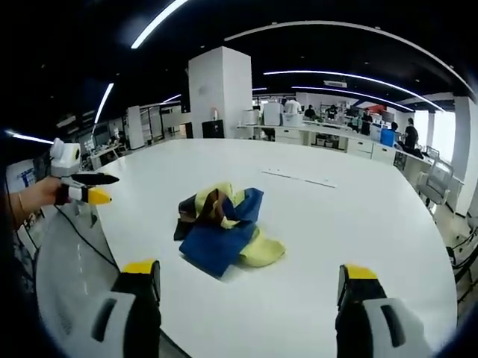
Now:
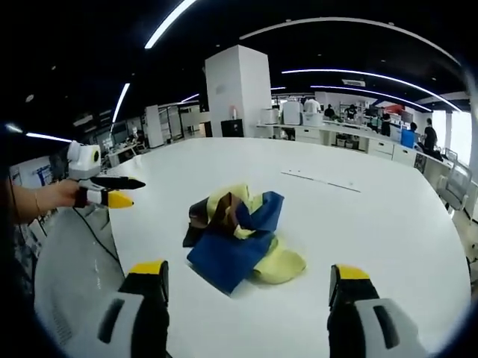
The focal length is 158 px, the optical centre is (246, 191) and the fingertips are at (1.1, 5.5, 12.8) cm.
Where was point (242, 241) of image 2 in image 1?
[228, 230]
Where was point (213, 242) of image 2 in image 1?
[202, 233]
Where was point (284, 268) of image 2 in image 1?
[266, 254]
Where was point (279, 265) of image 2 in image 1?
[262, 251]
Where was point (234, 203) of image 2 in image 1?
[220, 197]
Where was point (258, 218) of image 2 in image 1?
[241, 210]
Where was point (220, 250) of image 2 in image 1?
[209, 239]
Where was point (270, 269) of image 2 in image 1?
[254, 254]
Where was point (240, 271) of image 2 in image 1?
[227, 257]
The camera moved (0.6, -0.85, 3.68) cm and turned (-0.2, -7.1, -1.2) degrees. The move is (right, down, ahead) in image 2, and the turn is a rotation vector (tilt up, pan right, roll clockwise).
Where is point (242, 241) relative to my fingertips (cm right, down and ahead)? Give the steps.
In image 1: (228, 230)
Lens distortion: small
Without the rotation = (228, 230) rotated by (0.2, 7.1, 1.2) degrees = (247, 229)
Disparity in y = 229 - 241 = -12 px
Pixels from centre = 229 - 191 = 38 px
Depth = (focal length * move down - pixels from centre * move ahead) / disparity = (158 * (-0.85) - 38 * 3.68) / (-12) = (-134.3 - 139.84) / (-12) = -274.14 / (-12) = 22.8 cm
Right of the camera ≈ -0.6 cm
Down from the camera ≈ 7.5 cm
From the fingertips = (right, down, depth) - fingertips = (-0.6, 7.5, 22.8) - (1.1, 5.5, 12.8) = (-1.7, 2.0, 10.0) cm
Would closing now pinch that exact spot? no
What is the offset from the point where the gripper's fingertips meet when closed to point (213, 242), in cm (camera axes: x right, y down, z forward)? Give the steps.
In image 1: (202, 233)
Lens distortion: small
Without the rotation = (202, 233) rotated by (0.2, 7.1, 1.2) degrees = (222, 231)
Disparity in y = 231 - 242 = -11 px
Pixels from centre = 231 - 191 = 40 px
Depth = (focal length * move down - pixels from centre * move ahead) / disparity = (158 * (-0.85) - 40 * 3.68) / (-11) = (-134.3 - 147.2) / (-11) = -281.5 / (-11) = 25.6 cm
Right of the camera ≈ -5.7 cm
Down from the camera ≈ 8.6 cm
From the fingertips = (right, down, depth) - fingertips = (-5.7, 8.6, 25.6) - (1.1, 5.5, 12.8) = (-6.8, 3.1, 12.8) cm
Would closing now pinch that exact spot? no
